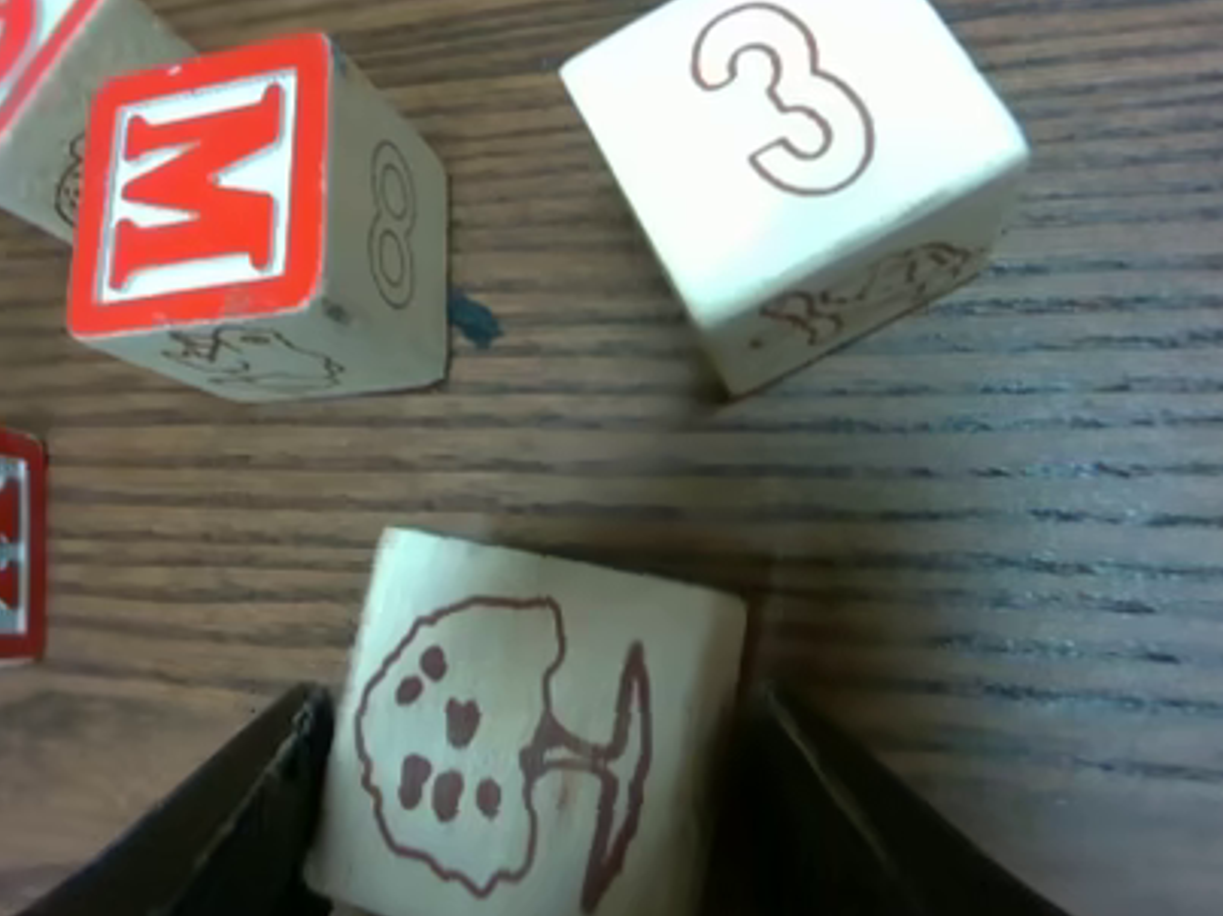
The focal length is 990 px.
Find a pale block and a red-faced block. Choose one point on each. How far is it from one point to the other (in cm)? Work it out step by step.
Pale block: pixel (535, 705), depth ≈ 8.2 cm
Red-faced block: pixel (10, 31), depth ≈ 11.3 cm
Offset in the image plane ≈ 9.1 cm
Depth offset = 11.3 - 8.2 = 3.1 cm
Distance = √(offset in the image plane² + depth offset²) = √(9.1² + 3.1²) = 9.6 cm
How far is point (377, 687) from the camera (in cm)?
8.6
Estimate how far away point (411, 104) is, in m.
0.131
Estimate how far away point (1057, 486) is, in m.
0.097
